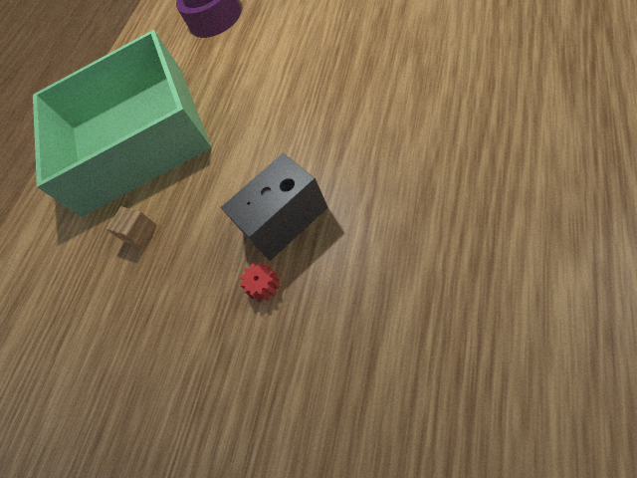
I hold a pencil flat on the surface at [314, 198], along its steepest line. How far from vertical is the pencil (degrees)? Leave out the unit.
0

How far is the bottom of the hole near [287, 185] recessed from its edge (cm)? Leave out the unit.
1.6

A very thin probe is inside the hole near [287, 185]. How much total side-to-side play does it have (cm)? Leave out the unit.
1.8

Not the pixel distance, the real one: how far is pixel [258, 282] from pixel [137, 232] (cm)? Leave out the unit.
19.8

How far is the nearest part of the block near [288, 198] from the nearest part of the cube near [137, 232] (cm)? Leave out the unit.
13.5

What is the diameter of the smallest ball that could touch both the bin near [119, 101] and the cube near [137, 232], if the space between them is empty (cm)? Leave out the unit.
5.9

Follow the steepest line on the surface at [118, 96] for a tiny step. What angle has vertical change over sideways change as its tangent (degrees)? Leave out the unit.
89

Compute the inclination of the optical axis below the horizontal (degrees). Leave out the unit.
59

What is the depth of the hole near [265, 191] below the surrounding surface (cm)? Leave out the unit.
0.4

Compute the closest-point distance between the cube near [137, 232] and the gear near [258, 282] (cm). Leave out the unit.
17.3

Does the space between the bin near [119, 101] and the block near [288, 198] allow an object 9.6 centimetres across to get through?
yes

